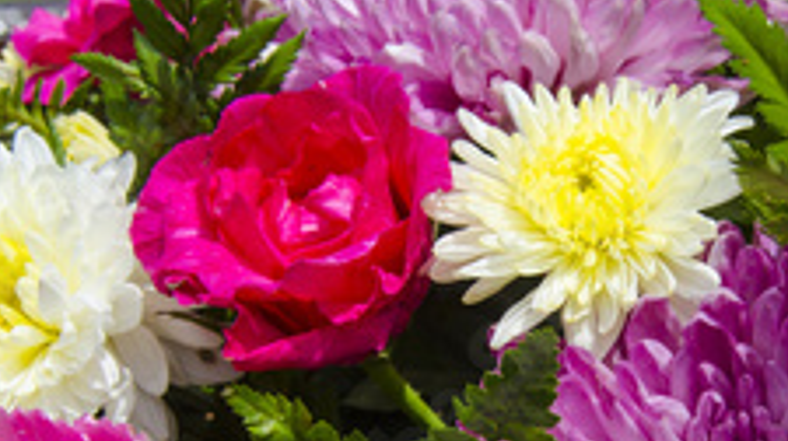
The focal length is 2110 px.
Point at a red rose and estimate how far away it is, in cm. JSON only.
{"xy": [299, 222], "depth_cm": 39.4}
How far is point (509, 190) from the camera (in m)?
0.39
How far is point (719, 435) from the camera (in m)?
0.38
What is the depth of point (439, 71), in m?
0.42
